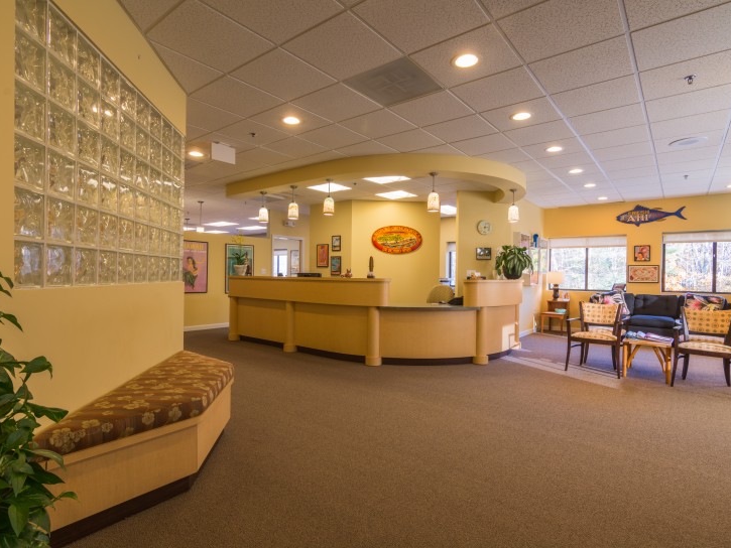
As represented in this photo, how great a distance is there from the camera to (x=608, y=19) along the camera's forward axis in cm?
265

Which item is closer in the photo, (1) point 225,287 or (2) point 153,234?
(2) point 153,234

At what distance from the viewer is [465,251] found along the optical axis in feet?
24.6

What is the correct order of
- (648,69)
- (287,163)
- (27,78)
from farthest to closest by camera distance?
(287,163)
(648,69)
(27,78)

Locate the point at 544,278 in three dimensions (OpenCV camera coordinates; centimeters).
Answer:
(443, 11, 987)

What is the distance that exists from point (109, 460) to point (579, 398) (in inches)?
167

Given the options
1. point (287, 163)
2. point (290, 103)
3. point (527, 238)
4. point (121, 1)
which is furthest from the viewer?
point (527, 238)

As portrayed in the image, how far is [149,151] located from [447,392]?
3.60 metres

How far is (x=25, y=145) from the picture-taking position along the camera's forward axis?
5.65 ft

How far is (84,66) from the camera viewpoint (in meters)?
2.13

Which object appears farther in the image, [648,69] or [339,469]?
[648,69]

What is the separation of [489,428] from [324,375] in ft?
7.38

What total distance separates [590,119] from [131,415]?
4905mm

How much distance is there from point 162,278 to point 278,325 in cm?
368

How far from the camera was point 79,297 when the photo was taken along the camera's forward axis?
206cm

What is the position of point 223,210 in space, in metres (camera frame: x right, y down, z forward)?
(-3.89, -1.75, 10.81)

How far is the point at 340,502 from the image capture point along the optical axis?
224cm

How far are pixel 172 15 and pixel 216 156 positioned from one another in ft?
8.88

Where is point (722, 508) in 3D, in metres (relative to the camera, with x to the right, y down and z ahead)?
(2.02, 1.33, 2.28)

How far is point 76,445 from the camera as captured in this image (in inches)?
70.4

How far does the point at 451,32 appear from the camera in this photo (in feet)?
9.21

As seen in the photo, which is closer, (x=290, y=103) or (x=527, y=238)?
(x=290, y=103)

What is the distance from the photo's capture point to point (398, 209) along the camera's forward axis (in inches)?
336
